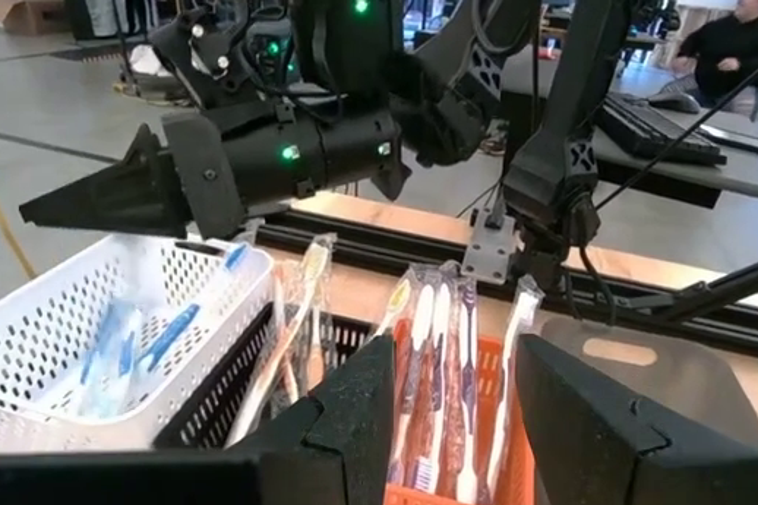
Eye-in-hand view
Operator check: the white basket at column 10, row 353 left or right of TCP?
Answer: left
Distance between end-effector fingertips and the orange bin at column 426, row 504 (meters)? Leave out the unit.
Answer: 0.193
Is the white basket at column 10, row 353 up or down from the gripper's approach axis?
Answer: down
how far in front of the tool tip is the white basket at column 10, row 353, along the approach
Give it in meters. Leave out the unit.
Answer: 0.186
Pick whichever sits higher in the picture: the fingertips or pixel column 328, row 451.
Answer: the fingertips
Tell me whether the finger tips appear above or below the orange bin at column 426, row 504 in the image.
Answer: above
